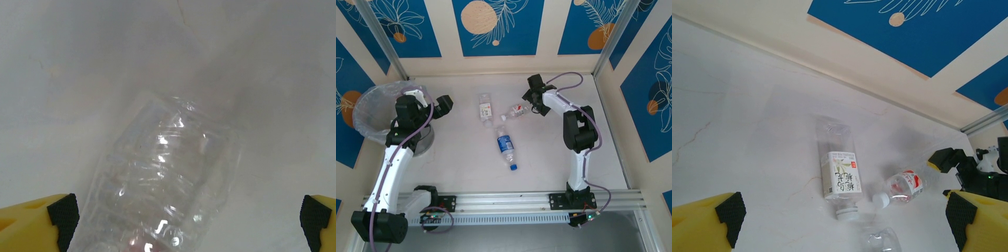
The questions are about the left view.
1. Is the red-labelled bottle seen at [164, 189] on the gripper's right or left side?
Left
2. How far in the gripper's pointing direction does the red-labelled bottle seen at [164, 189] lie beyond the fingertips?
5.3 centimeters
